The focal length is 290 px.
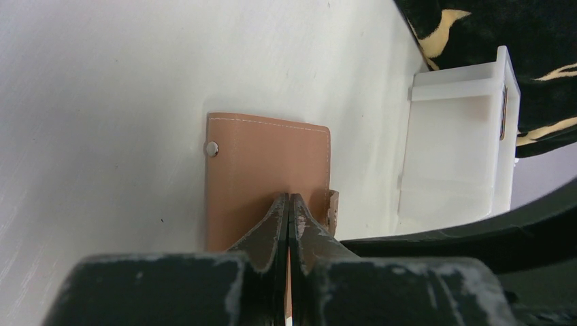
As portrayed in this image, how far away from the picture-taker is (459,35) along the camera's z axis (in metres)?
0.314

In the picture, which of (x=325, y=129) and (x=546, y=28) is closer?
(x=325, y=129)

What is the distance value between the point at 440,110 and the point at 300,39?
169 millimetres

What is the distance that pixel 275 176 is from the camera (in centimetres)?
14.9

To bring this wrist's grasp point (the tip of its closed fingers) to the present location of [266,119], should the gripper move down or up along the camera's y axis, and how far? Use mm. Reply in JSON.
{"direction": "up", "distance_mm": 40}

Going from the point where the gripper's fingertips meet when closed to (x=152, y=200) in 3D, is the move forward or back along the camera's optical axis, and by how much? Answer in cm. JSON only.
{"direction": "back", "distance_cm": 3.2}

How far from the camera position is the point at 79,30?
96mm

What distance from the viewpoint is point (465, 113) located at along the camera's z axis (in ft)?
0.847

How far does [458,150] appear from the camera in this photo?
25.9cm

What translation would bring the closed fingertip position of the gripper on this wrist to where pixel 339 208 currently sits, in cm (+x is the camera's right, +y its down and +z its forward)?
(3.6, 1.4, 6.7)

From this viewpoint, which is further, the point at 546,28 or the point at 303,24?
the point at 546,28

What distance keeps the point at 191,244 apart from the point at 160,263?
0.106 m

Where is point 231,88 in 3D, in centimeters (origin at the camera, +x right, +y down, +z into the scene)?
(-3.0, -3.6, 14.1)

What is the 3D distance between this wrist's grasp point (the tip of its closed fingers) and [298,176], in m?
0.016

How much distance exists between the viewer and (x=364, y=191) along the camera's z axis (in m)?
0.240

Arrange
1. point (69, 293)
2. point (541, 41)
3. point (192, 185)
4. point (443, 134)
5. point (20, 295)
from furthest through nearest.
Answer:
point (541, 41) > point (443, 134) > point (192, 185) > point (20, 295) > point (69, 293)

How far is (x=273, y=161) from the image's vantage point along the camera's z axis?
0.147 metres

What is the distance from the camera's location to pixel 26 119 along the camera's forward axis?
88 millimetres

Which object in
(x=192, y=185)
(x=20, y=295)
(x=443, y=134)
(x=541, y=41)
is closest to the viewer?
(x=20, y=295)

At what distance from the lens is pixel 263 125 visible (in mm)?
141

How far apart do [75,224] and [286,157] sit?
0.092 m

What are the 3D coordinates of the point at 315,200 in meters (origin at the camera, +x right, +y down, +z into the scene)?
(0.013, 0.021, 0.172)

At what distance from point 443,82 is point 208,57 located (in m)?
0.230

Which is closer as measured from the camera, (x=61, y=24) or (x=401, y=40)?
(x=61, y=24)

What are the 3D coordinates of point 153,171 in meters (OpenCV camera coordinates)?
(-0.056, 0.003, 0.117)

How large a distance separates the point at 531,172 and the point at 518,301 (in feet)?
2.630

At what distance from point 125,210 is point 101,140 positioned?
0.089 feet
